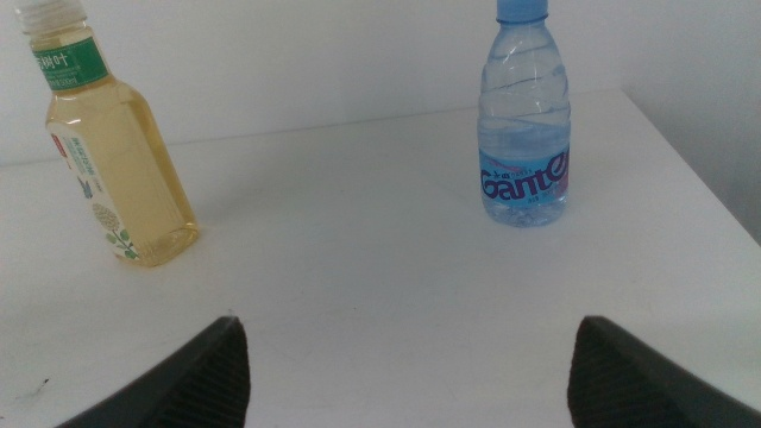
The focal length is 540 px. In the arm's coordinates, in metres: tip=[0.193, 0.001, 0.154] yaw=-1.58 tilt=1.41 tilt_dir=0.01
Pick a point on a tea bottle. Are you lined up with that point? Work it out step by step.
Tea bottle: at (113, 168)
Where the gripper would land, going straight down: below the image
Offset right in the image ≈ -0.205 m
Offset up in the image ≈ 0.264 m
Image right, in the arm's axes = (cos(yaw), sin(yaw)) = (cos(-1.58), sin(-1.58)) = (-0.009, -1.000)
Image up, in the arm's axes = (-sin(yaw), cos(yaw)) = (1.000, -0.009)
Move = offset right × image right + offset up × image up = -0.205 × (-0.009, -1.000) + 0.264 × (1.000, -0.009) = (0.266, 0.203) m
Goal = tip + move = (0.193, 0.001) + (0.266, 0.203) = (0.459, 0.204) m
Length of the move = √(0.266² + 0.203²) = 0.335 m
Lined up (within 0.02 m)? 0.335 ≥ 0.02, so no
